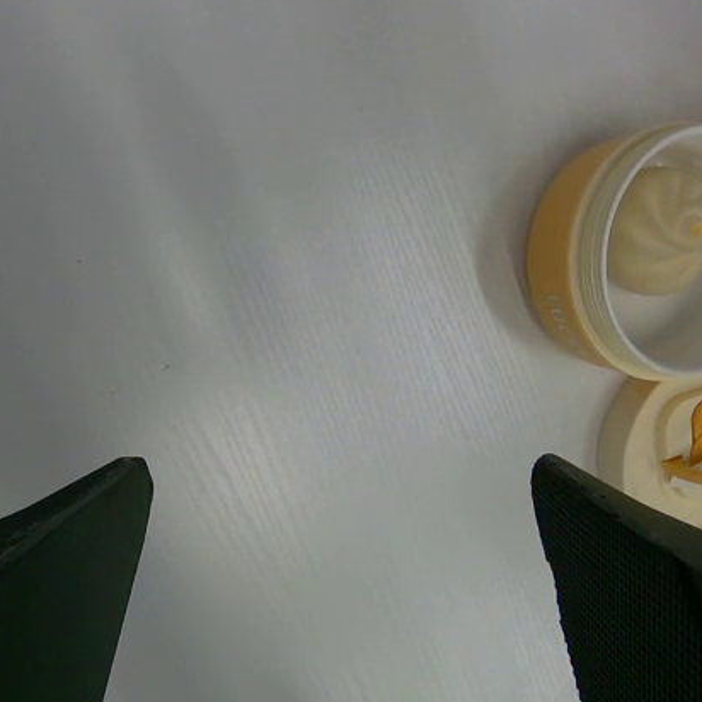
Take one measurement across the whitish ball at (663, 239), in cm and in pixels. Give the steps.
Real span ≈ 5.7 cm
Edge pixels: (650, 295), (681, 170)
Span in pixels = sqrt((681 - 650)^2 + (295 - 170)^2) = 129 px
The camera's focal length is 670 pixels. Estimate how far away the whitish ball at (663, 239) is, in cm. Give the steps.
Depth = focal length * real span / span in pixels = 670 * 5.7 / 129 = 29.6 cm
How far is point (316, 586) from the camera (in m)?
0.32
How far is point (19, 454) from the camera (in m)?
0.27
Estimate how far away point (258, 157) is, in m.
0.28
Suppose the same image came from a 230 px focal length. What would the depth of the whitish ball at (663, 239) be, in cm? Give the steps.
Depth = focal length * real span / span in pixels = 230 * 5.7 / 129 = 10.2 cm
